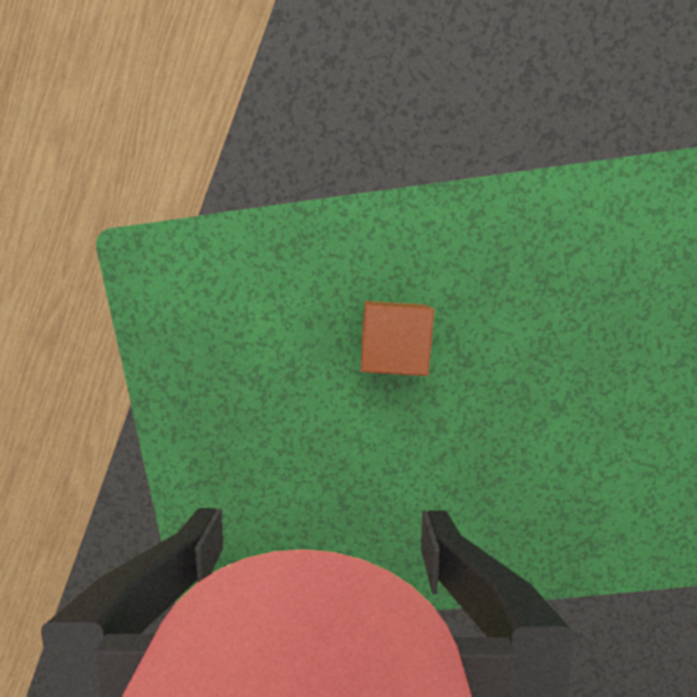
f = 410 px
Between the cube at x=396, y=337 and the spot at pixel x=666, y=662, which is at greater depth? the spot at pixel x=666, y=662
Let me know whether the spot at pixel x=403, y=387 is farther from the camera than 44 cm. no
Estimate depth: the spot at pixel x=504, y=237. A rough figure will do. 29 cm
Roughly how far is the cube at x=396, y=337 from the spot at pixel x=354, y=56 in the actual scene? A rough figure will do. 19 cm
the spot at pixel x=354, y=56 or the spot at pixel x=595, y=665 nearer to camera the spot at pixel x=354, y=56
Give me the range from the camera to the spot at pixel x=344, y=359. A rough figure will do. 30 cm
